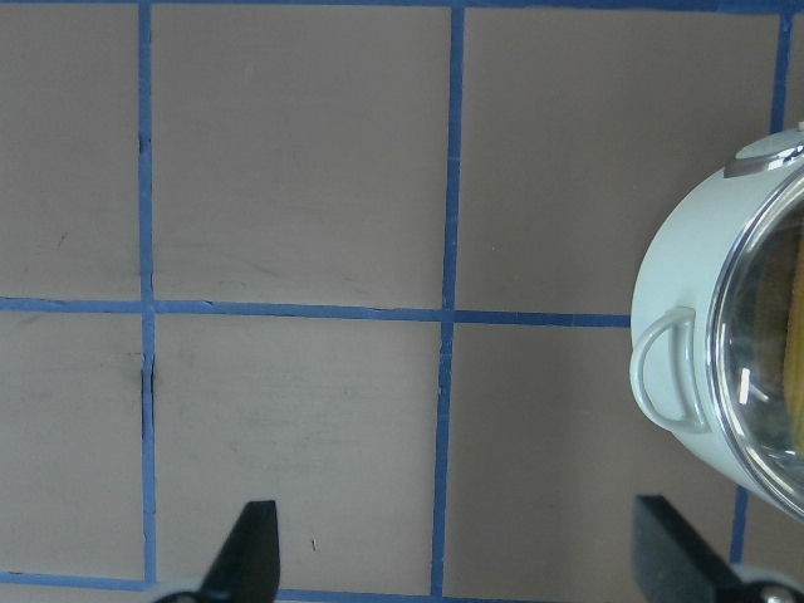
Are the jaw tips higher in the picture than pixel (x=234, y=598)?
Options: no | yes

yes

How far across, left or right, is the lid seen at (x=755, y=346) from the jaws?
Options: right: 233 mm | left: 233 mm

right: 233 mm

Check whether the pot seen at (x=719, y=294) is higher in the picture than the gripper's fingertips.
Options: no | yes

yes

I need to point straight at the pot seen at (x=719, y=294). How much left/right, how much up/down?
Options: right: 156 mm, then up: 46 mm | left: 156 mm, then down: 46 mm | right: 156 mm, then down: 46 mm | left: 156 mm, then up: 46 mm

right: 156 mm, then up: 46 mm

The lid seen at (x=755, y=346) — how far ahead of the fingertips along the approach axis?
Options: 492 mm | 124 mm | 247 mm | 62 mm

247 mm

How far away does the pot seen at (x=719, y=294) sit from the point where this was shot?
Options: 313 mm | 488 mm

313 mm

